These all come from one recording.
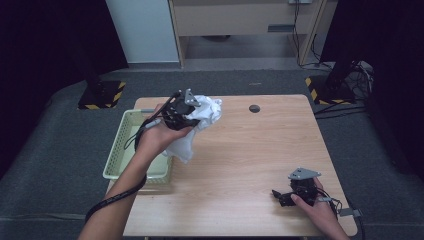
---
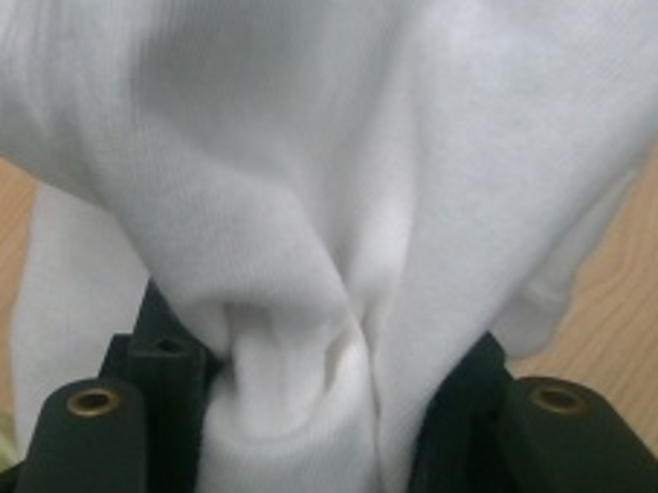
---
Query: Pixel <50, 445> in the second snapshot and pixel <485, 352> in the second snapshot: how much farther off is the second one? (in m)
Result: 0.025
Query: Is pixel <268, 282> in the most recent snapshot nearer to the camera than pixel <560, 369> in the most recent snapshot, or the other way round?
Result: pixel <268, 282> in the most recent snapshot
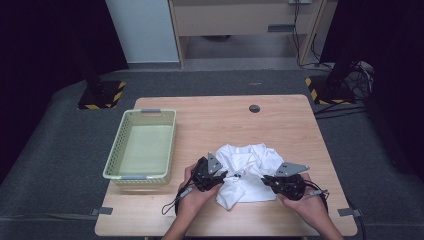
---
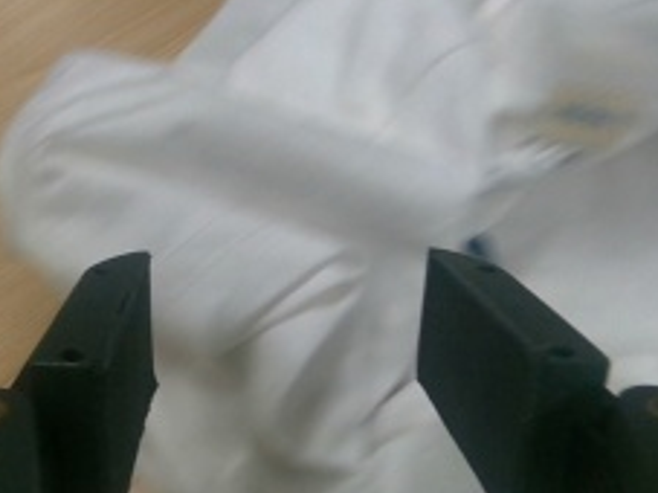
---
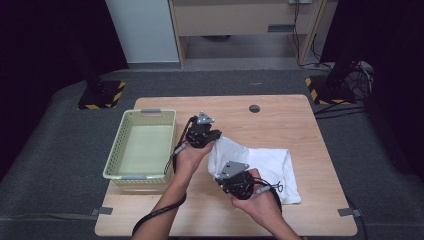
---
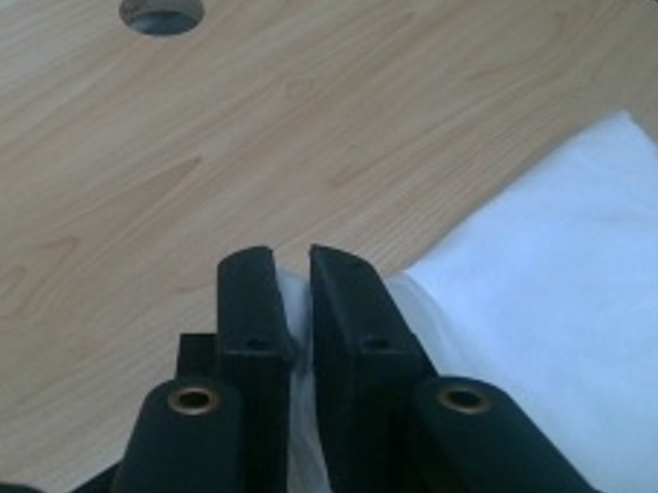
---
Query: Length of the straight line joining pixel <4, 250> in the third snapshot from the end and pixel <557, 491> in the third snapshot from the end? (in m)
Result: 0.165
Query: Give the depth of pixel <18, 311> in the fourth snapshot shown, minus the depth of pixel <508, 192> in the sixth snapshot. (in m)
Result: -0.147
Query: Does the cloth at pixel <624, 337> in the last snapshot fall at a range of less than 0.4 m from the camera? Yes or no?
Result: yes
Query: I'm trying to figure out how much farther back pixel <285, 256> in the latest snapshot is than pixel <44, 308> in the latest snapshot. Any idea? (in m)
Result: 0.037
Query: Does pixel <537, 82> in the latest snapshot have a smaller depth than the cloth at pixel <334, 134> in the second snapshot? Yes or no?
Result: no
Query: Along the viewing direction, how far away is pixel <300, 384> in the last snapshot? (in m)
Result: 0.099
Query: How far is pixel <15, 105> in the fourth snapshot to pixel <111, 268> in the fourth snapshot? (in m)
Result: 0.152
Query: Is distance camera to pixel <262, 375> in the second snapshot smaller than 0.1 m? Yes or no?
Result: yes
